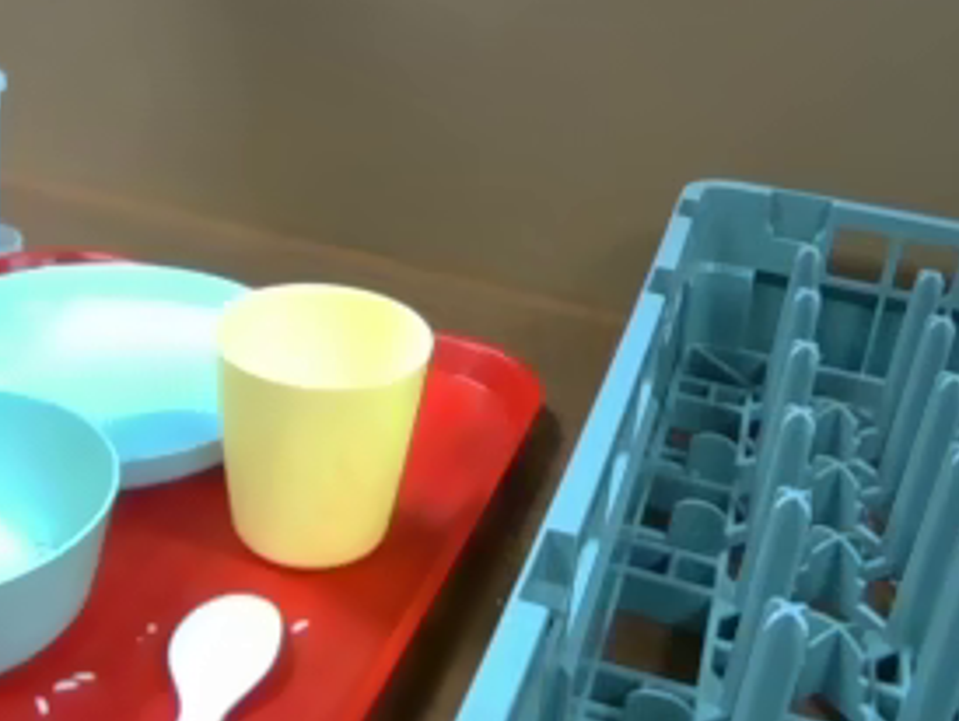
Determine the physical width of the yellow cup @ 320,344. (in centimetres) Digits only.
6.3

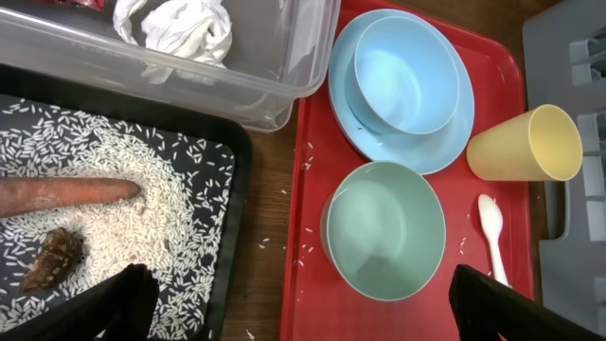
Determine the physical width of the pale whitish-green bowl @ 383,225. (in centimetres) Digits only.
11.5

